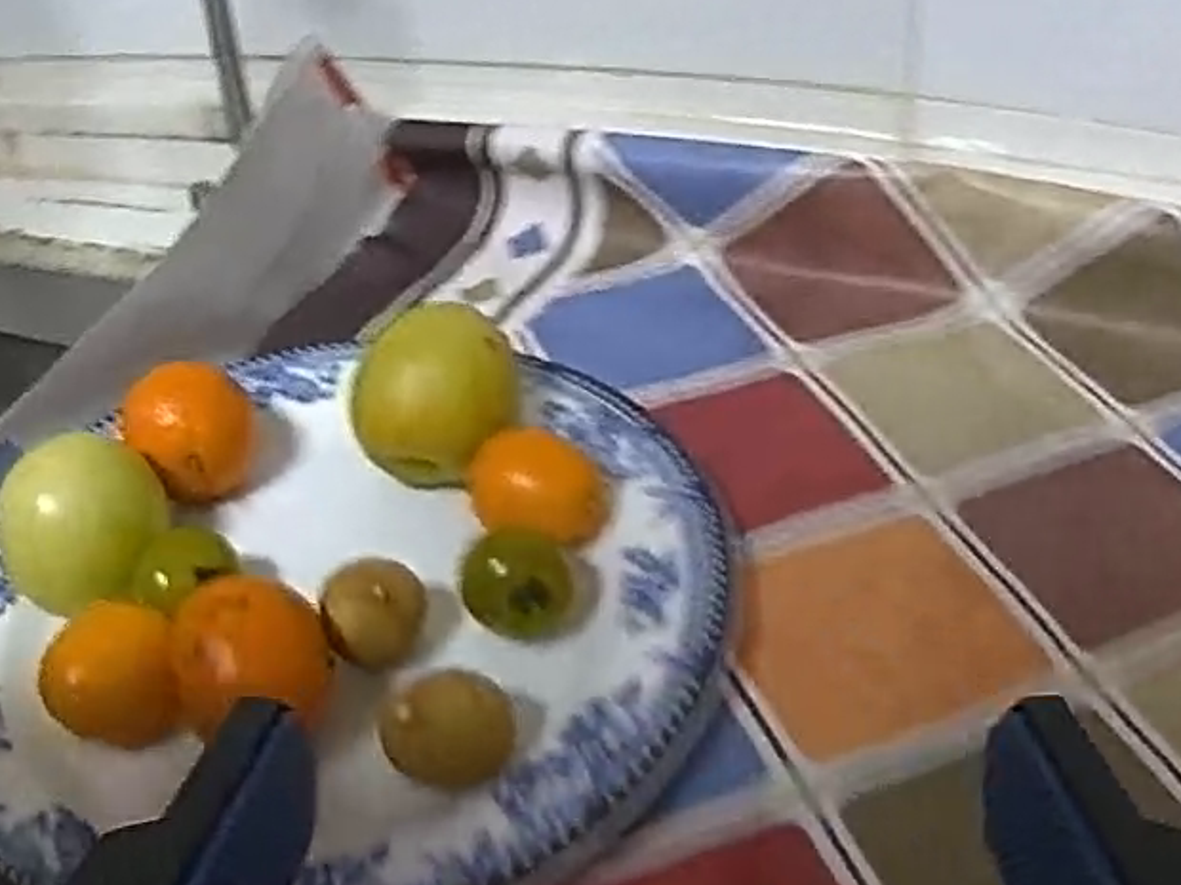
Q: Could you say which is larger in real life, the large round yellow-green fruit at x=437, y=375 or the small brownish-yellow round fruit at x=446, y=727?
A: the large round yellow-green fruit
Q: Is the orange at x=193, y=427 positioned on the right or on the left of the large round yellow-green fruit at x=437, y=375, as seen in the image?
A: left
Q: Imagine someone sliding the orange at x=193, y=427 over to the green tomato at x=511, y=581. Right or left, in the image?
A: right
